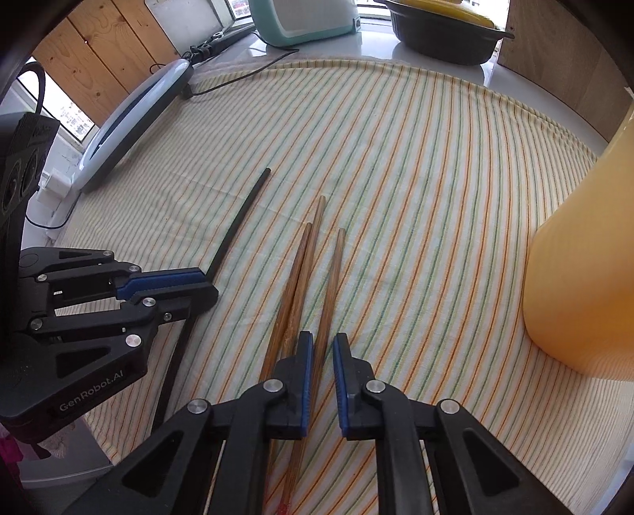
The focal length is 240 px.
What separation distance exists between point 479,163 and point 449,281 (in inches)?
3.87

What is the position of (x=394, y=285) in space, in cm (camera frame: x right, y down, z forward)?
(4.0, 0.6, 12.5)

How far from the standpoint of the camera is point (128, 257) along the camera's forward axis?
0.164 meters

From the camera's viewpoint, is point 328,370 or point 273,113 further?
point 273,113

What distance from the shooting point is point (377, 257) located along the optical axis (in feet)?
0.427

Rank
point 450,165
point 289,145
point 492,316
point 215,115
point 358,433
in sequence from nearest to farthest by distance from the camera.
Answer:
point 358,433
point 492,316
point 450,165
point 289,145
point 215,115

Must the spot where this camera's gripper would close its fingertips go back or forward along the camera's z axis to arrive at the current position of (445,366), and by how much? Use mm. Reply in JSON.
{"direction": "back", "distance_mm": 20}

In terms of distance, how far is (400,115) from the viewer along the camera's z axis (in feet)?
0.515

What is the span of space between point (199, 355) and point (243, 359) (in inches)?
1.27

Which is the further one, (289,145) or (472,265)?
(289,145)

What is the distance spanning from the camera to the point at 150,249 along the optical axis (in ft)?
0.532

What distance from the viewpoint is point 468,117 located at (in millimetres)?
149

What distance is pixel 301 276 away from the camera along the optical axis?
0.132 meters

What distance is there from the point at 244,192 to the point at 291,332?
10.1cm

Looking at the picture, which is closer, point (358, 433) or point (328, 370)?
point (358, 433)

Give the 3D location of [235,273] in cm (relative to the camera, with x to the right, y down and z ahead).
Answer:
(-5.1, -0.1, 14.4)

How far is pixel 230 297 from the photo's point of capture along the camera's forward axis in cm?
14.0

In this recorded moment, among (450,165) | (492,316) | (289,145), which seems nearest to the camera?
(492,316)

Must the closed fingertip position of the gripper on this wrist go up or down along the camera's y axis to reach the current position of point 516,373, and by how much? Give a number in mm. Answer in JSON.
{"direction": "down", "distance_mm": 21}

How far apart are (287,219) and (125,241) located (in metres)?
0.160

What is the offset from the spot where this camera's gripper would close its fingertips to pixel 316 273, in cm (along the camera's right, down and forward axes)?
(-0.2, -3.7, 0.5)

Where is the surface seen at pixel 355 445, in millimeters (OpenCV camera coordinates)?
(20, 91, 106)

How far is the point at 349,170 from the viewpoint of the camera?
5.80 inches

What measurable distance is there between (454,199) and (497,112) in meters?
0.141

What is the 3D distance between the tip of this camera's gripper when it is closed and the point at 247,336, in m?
0.042

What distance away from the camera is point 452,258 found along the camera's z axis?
12.3cm

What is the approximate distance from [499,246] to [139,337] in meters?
0.192
